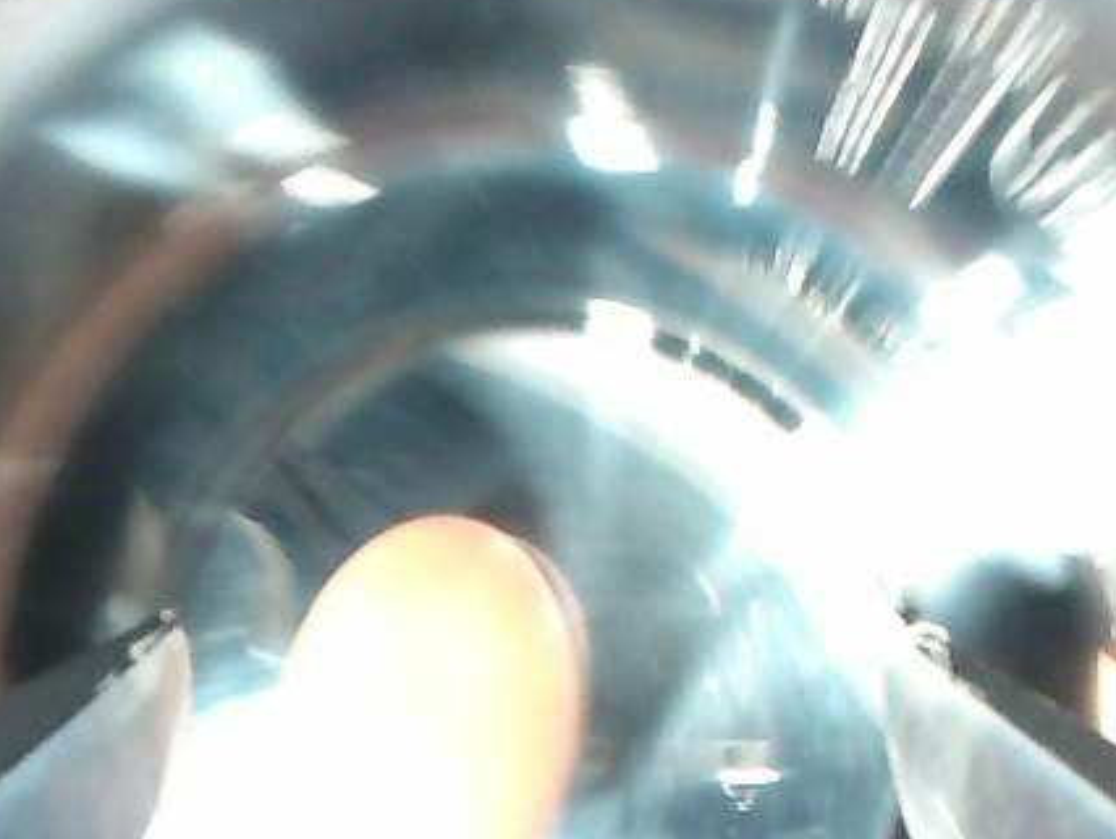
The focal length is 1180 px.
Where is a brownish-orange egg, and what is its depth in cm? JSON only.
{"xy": [436, 659], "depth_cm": 22.0}
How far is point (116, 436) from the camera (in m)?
0.201
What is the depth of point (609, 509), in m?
0.226
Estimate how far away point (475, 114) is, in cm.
19.5
